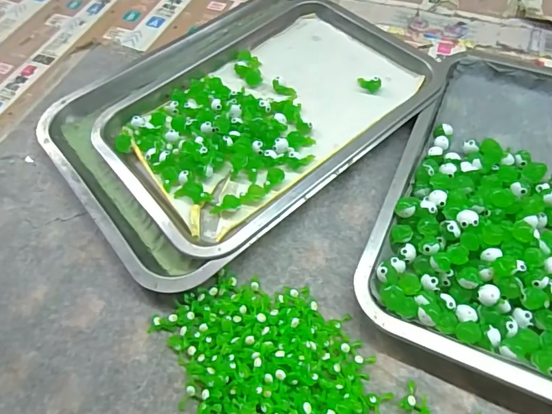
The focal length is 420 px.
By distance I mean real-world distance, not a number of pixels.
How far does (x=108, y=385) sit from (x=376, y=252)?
21.6cm

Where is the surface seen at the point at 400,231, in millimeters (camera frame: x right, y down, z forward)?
(97, 19, 325)

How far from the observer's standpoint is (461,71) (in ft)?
1.393

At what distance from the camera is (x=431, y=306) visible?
0.973 feet

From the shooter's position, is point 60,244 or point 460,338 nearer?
point 460,338

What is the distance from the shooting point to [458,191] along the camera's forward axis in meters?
0.335

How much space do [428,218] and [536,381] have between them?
12.7cm

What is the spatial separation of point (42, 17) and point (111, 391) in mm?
494

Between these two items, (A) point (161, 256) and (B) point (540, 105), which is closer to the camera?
(A) point (161, 256)

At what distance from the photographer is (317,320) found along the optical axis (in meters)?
0.313

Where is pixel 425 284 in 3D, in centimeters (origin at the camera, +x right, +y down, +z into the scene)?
(11.1, 5.7, 31.1)

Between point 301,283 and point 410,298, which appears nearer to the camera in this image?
point 410,298

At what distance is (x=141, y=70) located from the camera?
455mm

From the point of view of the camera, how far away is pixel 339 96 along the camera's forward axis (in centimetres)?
43.1

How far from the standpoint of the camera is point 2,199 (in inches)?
15.77

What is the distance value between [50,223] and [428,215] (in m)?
0.326

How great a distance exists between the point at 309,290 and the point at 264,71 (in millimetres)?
250

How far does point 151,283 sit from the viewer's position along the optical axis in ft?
1.060

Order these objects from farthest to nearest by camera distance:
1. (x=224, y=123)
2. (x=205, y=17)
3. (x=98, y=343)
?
(x=205, y=17) > (x=224, y=123) > (x=98, y=343)

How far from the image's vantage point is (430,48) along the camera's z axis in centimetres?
46.2

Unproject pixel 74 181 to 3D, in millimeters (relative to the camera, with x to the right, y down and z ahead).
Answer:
(-179, -23, 377)

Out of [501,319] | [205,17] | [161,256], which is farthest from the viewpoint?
[205,17]

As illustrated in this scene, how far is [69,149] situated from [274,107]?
20.6 centimetres
